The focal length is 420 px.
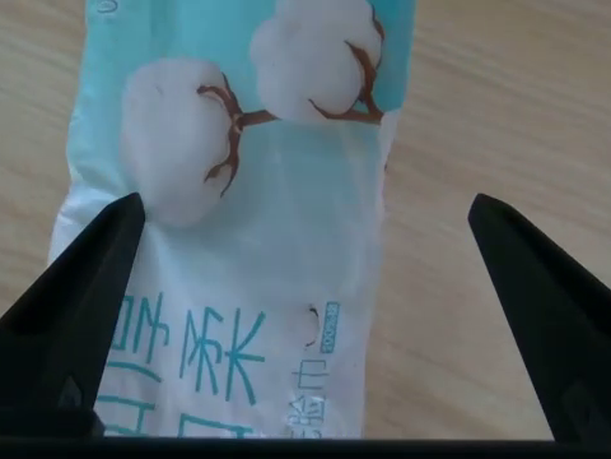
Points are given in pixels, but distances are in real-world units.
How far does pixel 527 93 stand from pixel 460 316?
106mm

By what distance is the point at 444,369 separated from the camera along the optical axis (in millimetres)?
186

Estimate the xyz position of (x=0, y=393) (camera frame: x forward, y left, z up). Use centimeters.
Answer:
(6.5, 5.0, -2.7)

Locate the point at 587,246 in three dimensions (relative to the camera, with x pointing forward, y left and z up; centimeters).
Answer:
(19.0, -12.3, -0.8)

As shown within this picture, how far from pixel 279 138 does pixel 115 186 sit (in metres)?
0.050

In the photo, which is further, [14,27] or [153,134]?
[14,27]

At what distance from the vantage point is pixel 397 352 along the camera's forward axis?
0.185m

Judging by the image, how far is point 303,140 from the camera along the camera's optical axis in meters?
0.119

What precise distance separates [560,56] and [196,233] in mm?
185

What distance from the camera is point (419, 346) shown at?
18.6 cm

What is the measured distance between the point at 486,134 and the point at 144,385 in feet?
0.574

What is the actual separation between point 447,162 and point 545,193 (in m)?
0.045

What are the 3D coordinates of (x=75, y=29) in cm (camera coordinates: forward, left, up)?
(18.7, 10.7, 9.3)

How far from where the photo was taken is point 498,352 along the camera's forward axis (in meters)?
0.186

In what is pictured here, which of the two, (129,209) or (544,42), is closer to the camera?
(129,209)

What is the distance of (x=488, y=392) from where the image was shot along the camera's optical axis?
18.5 cm

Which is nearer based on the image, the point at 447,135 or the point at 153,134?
the point at 153,134

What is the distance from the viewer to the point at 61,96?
185 millimetres

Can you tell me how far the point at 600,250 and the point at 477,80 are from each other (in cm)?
9.2

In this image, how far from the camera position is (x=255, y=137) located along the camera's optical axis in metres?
0.117

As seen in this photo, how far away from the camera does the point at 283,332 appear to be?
11.3 centimetres
